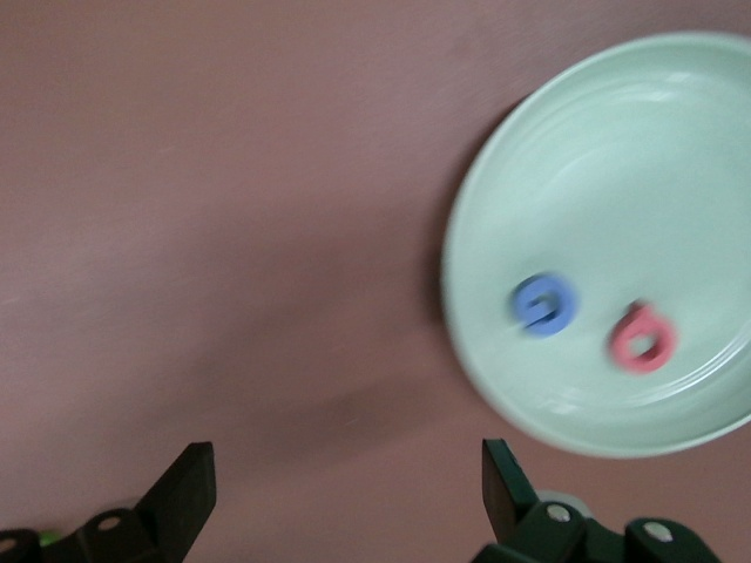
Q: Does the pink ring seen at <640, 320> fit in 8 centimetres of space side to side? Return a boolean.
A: True
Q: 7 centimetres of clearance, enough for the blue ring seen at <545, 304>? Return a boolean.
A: True
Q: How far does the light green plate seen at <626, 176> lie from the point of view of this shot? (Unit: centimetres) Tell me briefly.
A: 22 centimetres from the camera.
